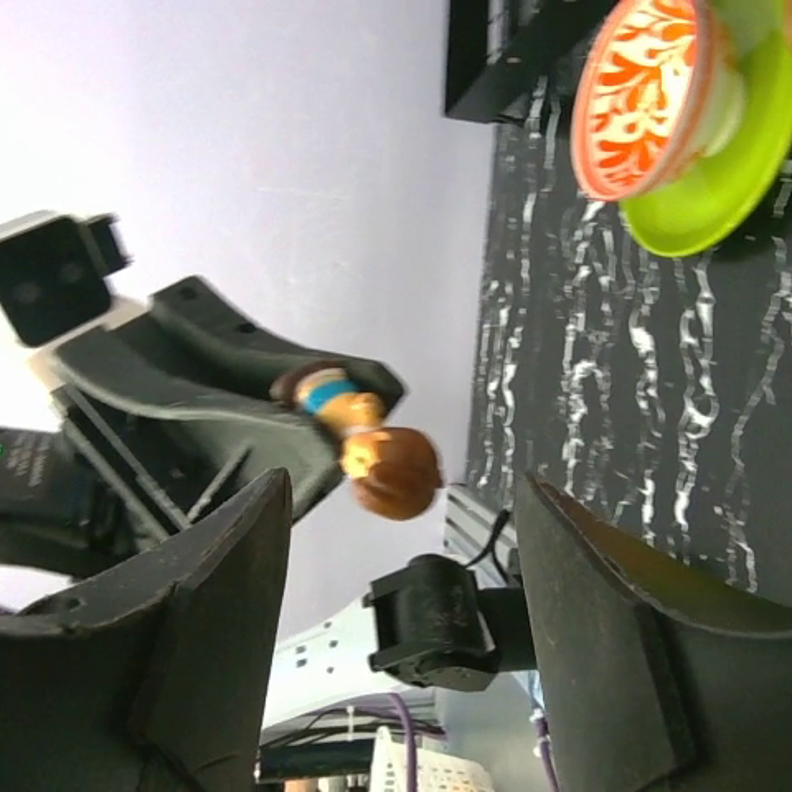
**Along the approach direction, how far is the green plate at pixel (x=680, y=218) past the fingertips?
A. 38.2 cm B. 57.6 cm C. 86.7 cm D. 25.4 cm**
D

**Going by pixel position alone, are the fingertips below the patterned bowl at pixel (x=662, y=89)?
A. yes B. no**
A

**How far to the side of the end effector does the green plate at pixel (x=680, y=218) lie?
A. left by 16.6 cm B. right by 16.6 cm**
B

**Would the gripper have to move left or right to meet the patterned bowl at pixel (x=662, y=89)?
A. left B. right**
B

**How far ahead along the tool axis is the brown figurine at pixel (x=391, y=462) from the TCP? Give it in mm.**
10 mm

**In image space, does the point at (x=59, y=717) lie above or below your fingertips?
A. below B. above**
A

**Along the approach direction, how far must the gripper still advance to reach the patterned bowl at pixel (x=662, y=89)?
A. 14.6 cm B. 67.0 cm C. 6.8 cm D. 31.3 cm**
D

